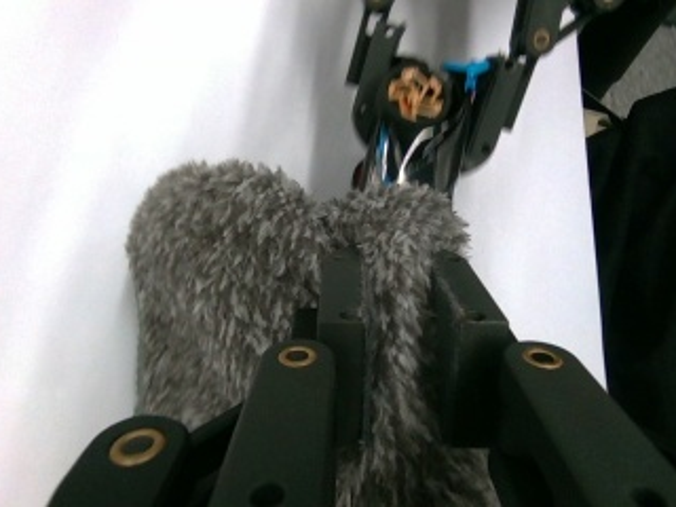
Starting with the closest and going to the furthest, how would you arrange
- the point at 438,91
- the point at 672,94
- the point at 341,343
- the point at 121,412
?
1. the point at 341,343
2. the point at 438,91
3. the point at 121,412
4. the point at 672,94

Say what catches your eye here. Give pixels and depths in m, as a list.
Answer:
- cloth (210, 275): 0.105 m

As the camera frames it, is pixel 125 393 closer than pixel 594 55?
Yes

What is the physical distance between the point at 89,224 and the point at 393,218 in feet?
0.453

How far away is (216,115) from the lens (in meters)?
0.198

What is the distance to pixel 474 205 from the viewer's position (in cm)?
19.8

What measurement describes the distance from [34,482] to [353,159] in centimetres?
16.6

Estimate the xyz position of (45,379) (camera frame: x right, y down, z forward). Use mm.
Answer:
(-103, 44, 164)

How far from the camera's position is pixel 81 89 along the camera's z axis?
0.195m

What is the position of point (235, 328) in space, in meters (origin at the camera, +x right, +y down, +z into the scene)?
(-0.022, 0.016, 0.098)

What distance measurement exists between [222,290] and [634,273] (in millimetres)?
250

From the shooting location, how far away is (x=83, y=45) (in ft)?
0.660

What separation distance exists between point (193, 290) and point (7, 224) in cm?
11.7

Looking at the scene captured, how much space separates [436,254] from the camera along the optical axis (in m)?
0.091

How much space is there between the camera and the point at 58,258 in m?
0.176

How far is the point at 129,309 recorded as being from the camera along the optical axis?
0.567 ft

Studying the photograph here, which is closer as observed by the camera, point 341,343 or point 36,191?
point 341,343

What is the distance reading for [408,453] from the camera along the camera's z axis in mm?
75
